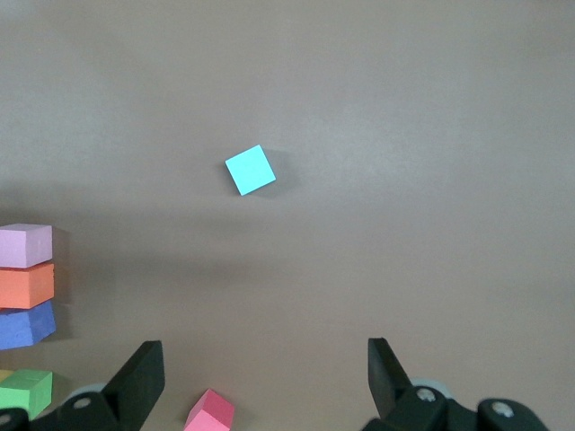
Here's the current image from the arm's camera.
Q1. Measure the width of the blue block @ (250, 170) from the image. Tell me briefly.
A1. In reality, the blue block @ (250, 170) is 5.7 centimeters wide.

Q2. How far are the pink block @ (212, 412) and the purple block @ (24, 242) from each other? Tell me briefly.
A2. The 3D distance between the pink block @ (212, 412) and the purple block @ (24, 242) comes to 41.0 centimeters.

